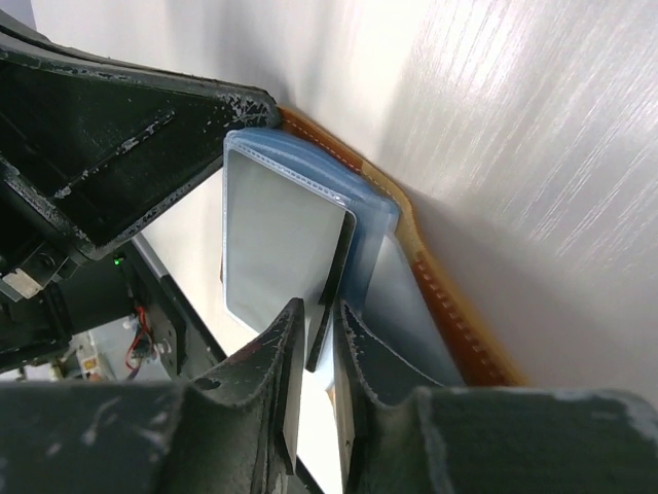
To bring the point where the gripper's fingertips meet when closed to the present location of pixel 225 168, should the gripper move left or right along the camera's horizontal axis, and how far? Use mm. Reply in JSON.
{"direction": "left", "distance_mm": 34}

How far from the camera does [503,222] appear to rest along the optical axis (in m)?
0.100

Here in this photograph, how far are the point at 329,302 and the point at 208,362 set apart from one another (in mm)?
197

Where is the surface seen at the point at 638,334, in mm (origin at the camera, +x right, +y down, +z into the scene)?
(66, 18, 84)

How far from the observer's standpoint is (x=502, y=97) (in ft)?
0.301

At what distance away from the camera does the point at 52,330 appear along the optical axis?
0.316 meters

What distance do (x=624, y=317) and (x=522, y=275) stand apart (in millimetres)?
23

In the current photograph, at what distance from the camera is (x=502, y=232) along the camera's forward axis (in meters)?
0.101

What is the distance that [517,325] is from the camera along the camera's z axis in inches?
4.15

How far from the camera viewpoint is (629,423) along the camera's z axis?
3.2 centimetres

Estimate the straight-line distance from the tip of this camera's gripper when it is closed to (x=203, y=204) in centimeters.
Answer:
12.1

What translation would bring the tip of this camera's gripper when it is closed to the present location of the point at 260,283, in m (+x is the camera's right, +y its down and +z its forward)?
(-0.024, -0.007, 0.014)

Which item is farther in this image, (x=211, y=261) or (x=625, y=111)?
(x=211, y=261)

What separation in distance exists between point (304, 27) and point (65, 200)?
0.318ft

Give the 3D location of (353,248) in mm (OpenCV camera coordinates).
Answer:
(8, -1, 126)

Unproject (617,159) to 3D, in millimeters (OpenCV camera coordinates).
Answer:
(57, -18, 79)

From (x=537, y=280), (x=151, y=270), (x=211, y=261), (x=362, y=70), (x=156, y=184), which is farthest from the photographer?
(x=151, y=270)

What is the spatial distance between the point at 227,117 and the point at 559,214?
0.357ft

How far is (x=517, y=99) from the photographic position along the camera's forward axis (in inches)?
3.52

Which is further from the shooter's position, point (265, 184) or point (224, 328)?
point (224, 328)

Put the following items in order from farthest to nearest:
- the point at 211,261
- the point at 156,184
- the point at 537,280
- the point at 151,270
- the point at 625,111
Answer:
the point at 151,270
the point at 211,261
the point at 156,184
the point at 537,280
the point at 625,111

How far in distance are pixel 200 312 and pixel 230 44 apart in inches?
7.40

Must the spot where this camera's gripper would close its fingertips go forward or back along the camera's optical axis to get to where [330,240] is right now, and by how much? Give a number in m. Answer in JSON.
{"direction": "back", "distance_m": 0.019}

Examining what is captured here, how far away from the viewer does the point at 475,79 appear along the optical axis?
0.095 m

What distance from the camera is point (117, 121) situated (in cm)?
13.2

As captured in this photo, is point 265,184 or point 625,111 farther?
point 265,184

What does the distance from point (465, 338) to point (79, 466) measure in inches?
3.93
